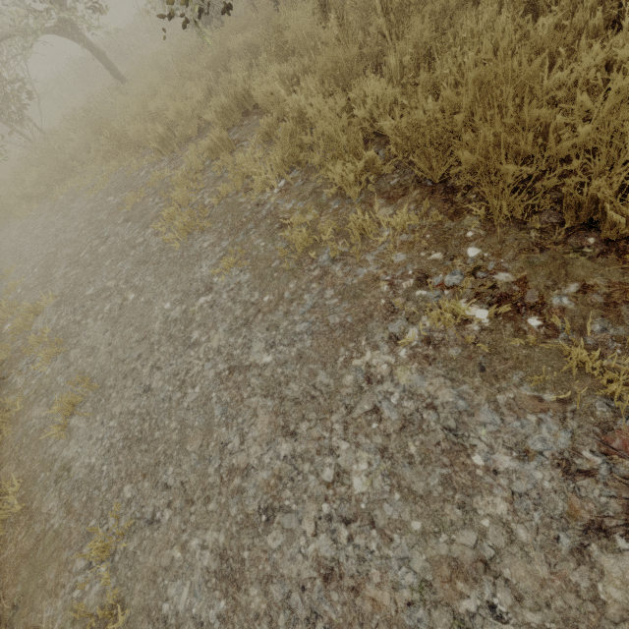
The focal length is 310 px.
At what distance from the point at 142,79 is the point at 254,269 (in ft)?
29.8

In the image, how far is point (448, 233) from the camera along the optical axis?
2156 millimetres

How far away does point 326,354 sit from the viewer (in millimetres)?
2045

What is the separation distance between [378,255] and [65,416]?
3142mm

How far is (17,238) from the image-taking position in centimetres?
768

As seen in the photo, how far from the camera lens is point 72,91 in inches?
762

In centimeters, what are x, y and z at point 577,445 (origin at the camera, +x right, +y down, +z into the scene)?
(108, 54, 129)

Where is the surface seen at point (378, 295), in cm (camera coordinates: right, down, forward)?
(43, -13, 212)

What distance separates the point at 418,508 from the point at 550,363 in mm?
915

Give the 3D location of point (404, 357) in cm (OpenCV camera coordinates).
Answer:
(52, 25, 181)

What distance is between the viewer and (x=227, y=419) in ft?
6.89

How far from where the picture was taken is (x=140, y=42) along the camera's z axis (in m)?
16.8

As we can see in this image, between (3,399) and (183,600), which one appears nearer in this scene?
(183,600)

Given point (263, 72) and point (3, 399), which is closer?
point (3, 399)

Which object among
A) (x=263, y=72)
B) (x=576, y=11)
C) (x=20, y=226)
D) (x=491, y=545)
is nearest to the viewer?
(x=491, y=545)

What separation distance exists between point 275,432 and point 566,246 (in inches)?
77.9

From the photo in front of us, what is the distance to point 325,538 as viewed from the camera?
1.49 m

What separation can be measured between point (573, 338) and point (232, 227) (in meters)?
3.10

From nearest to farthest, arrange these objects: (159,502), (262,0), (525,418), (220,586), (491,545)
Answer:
(491,545) → (525,418) → (220,586) → (159,502) → (262,0)

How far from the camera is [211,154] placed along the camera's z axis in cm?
480

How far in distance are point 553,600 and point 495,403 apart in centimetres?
70

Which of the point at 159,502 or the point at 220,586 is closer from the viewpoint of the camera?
the point at 220,586

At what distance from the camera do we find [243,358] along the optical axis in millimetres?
2340
